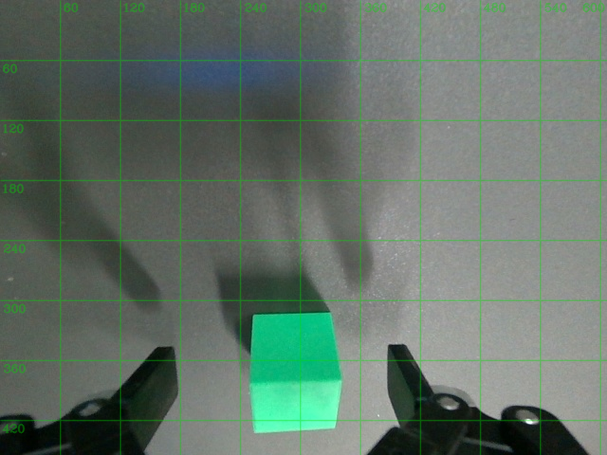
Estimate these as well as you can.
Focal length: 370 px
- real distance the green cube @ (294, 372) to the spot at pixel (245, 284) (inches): 1.5
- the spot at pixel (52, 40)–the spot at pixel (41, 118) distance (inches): 0.9
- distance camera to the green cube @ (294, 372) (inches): 5.4
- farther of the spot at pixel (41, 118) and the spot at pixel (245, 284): spot at pixel (245, 284)
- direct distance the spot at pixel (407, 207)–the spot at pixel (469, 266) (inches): 1.7
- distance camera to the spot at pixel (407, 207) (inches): 5.1
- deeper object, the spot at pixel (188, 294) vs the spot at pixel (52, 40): spot at pixel (188, 294)
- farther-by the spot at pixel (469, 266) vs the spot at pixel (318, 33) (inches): 2.1
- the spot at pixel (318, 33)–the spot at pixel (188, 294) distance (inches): 4.1
